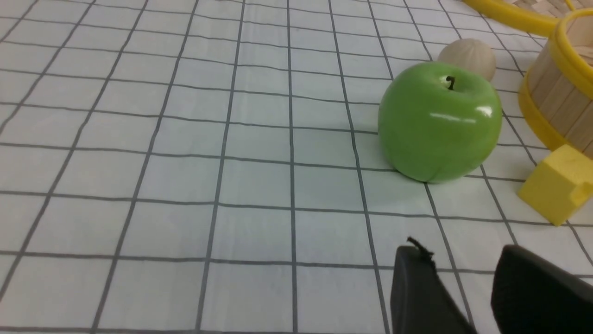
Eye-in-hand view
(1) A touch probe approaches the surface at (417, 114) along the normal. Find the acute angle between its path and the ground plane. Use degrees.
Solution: about 27 degrees
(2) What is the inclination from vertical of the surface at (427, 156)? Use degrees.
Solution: about 4 degrees
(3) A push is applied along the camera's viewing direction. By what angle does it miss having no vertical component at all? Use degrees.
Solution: about 44 degrees
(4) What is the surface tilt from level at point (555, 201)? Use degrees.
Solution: about 89 degrees
